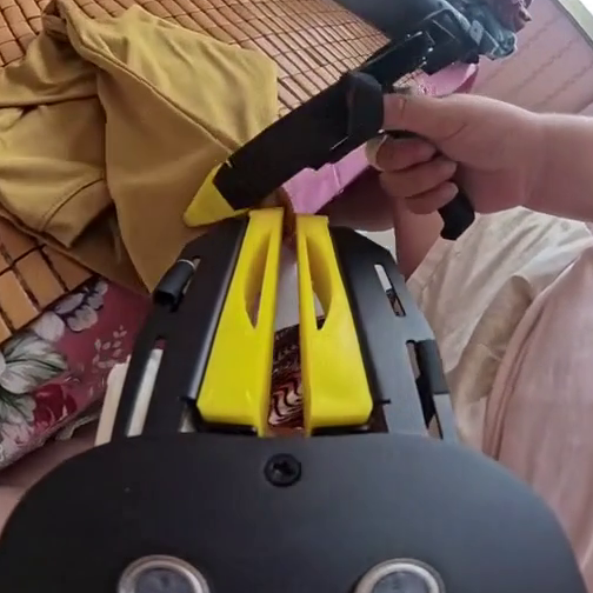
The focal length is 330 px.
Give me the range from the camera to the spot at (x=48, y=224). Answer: about 19.4 cm
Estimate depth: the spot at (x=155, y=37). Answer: about 26.3 cm
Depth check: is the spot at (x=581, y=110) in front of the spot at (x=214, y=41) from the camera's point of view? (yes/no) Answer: no
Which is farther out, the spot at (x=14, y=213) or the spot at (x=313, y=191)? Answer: the spot at (x=313, y=191)
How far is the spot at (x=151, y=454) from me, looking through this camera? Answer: about 5.5 cm
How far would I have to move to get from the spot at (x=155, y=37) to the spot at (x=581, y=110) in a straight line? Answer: about 156.0 cm
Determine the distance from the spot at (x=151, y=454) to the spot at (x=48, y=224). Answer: about 21.8 cm
